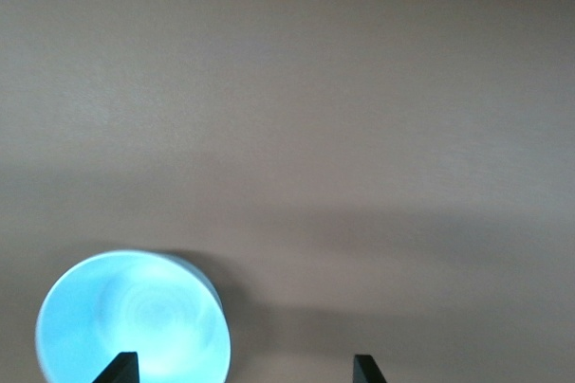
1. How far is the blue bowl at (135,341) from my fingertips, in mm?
131
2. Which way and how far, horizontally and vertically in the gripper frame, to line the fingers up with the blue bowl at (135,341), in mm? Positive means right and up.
(-87, -31)
